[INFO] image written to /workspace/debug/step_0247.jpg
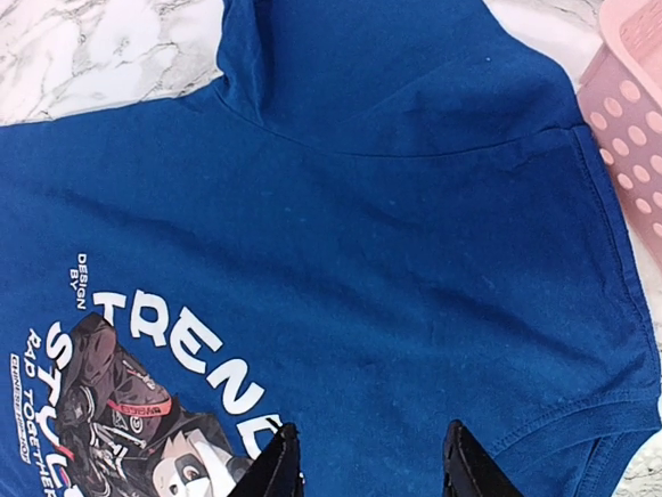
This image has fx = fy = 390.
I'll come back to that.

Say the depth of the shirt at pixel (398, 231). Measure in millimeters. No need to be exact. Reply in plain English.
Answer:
The z-distance from the camera to the shirt at pixel (398, 231) is 180 mm.
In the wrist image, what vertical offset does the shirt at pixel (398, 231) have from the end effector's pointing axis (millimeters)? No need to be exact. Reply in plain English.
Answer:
The gripper's vertical error to the shirt at pixel (398, 231), expressed in its own frame, is 16 mm up.
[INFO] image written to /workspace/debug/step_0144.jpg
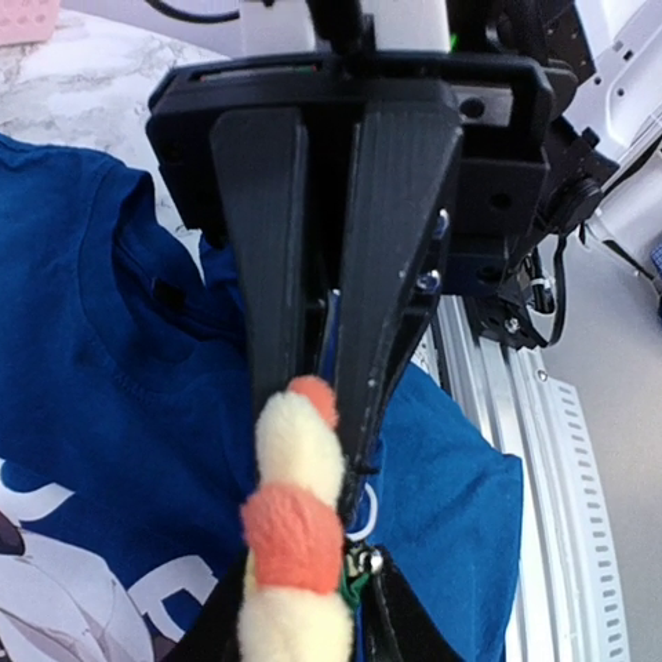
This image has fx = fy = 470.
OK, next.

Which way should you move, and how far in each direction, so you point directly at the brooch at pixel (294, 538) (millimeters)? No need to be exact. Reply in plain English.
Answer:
For a straight-on approach to the brooch at pixel (294, 538), shift the end effector 2 mm to the left and 45 mm up.
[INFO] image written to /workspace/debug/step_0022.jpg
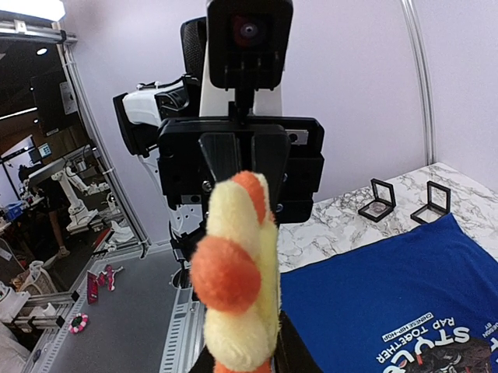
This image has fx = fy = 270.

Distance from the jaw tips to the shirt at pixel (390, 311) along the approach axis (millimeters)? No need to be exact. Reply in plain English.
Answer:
Only counting the approach direction, the shirt at pixel (390, 311) is forward of the fingertip plane by 182 mm.
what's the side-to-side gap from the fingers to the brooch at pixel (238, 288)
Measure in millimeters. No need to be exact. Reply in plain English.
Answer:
The lateral move that lines the hand up with the brooch at pixel (238, 288) is 3 mm to the left.
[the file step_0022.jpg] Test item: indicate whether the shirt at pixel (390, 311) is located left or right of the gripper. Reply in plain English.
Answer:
To bring the tool in line with the shirt at pixel (390, 311), nudge it right.
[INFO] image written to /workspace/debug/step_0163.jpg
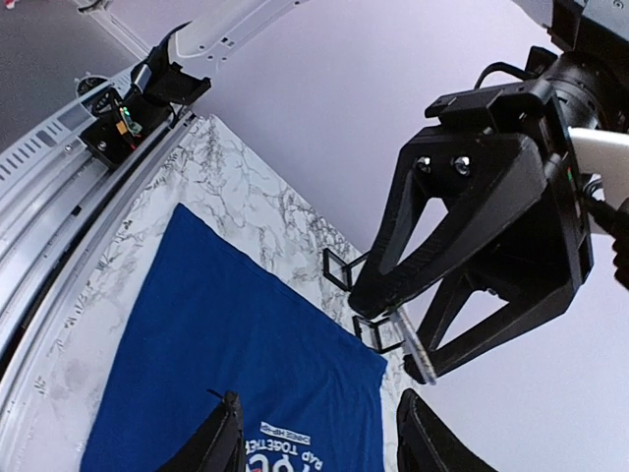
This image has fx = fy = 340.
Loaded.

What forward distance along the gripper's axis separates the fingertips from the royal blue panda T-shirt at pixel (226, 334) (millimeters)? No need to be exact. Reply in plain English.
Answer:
Ignoring sideways offset, the royal blue panda T-shirt at pixel (226, 334) is ahead of the fingertips along the approach axis by 228 mm.
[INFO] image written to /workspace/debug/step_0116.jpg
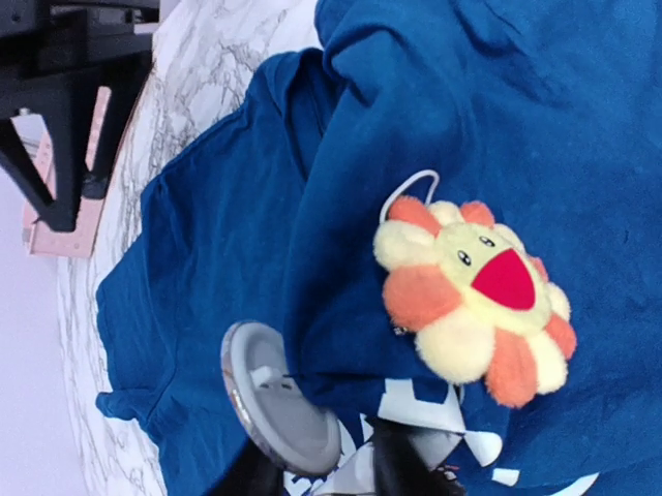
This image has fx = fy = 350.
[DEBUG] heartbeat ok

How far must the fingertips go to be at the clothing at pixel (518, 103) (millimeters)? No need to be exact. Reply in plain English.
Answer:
Distance from the fingertips to the clothing at pixel (518, 103): 133 mm.
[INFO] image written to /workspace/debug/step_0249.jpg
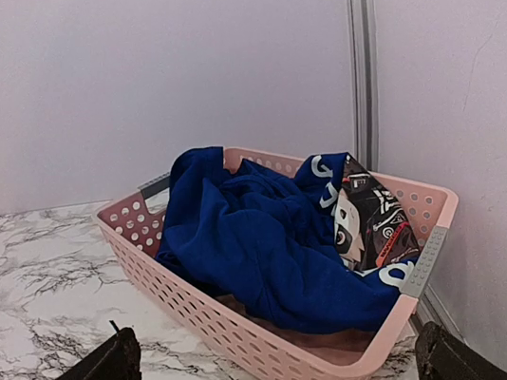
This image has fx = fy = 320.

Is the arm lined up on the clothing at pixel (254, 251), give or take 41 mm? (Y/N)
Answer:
N
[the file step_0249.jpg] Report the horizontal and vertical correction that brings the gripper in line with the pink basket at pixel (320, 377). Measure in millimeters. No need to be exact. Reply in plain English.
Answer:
The alignment correction needed for the pink basket at pixel (320, 377) in the gripper frame is 22 mm to the right and 60 mm down.
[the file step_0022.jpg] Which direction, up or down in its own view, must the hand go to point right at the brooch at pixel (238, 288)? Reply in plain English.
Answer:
For pointing at the brooch at pixel (238, 288), the required shift in the wrist image is up.
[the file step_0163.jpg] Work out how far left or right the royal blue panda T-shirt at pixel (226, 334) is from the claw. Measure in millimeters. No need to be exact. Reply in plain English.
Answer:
The off-center distance of the royal blue panda T-shirt at pixel (226, 334) from the gripper centerline is 105 mm to the left.
